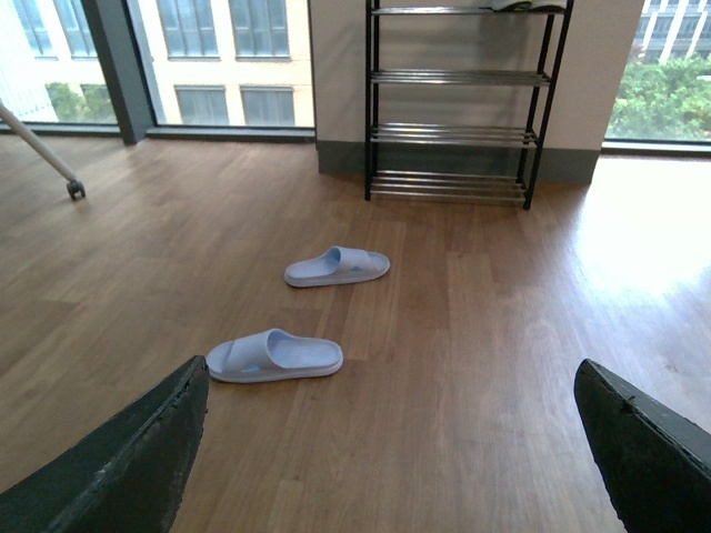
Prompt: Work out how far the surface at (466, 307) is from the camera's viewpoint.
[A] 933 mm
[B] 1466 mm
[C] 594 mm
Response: [A] 933 mm

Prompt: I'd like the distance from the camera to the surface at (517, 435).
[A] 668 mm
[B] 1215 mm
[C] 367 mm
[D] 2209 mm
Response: [A] 668 mm

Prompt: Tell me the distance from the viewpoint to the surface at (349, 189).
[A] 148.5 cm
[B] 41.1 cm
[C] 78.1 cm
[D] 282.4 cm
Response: [A] 148.5 cm

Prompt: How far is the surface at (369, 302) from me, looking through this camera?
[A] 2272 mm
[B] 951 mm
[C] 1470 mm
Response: [B] 951 mm

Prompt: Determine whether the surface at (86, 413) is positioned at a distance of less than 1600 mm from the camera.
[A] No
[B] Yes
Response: [B] Yes

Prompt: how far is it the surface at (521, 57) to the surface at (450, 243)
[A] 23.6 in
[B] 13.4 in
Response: [A] 23.6 in

